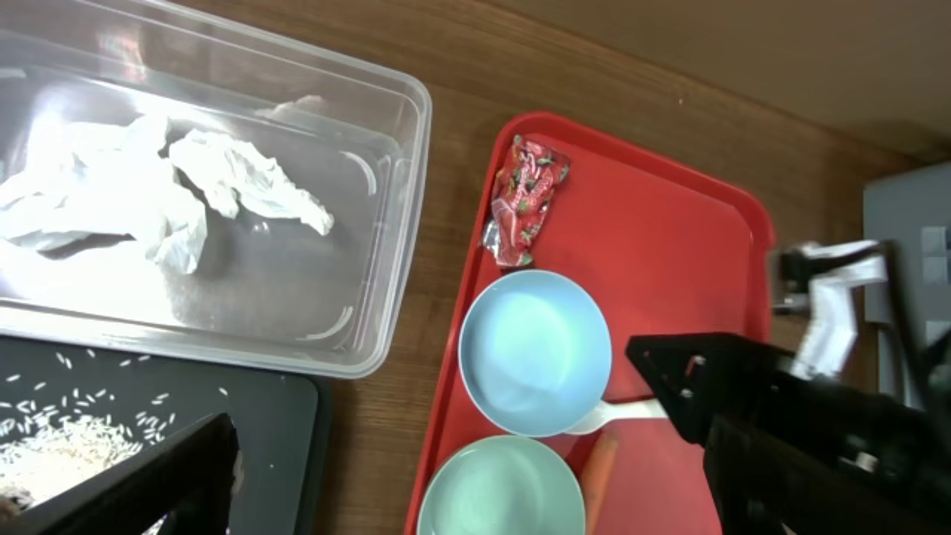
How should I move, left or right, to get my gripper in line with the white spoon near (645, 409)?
right
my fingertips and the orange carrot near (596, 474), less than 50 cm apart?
yes
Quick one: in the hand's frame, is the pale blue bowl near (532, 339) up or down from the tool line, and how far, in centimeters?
Go 15.4 cm down.
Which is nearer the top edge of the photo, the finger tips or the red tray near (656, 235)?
The red tray near (656, 235) is closer to the top edge than the finger tips.
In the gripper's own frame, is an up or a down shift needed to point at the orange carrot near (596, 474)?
Move down.
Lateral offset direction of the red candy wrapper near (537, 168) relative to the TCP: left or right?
Right, judging by the image.
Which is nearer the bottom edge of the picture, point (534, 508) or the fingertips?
Point (534, 508) is closer to the bottom edge than the fingertips.
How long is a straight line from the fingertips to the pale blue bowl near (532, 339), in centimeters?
30.4 cm from the fingertips.
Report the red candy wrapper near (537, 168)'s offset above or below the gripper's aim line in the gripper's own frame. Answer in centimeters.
Shift 3.2 cm down.
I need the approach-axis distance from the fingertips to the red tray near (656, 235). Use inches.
13.7 in or so.
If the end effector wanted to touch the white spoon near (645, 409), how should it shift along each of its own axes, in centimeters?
It's 14.3 cm right, 21.3 cm down and 24.2 cm forward.
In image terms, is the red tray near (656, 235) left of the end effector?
no
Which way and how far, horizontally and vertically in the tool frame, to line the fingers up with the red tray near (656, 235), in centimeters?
The alignment correction needed for the red tray near (656, 235) in gripper coordinates is 16.8 cm right and 9.9 cm down.
